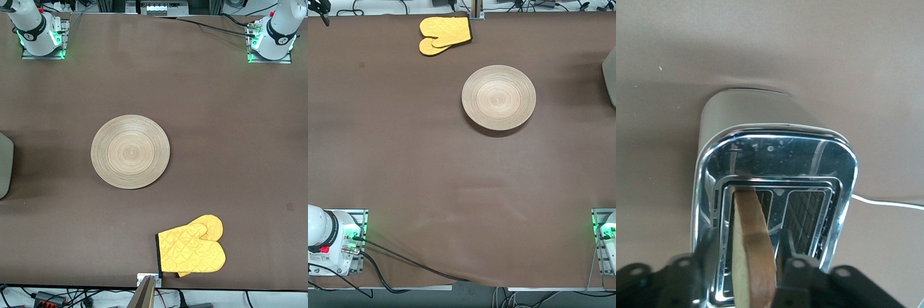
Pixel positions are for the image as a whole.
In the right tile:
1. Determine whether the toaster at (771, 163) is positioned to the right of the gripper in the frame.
Yes
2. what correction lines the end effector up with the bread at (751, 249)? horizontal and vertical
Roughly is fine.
Right by 0 cm / down by 1 cm
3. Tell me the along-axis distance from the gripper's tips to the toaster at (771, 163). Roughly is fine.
6 cm
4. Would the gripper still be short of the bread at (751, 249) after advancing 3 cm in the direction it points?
No
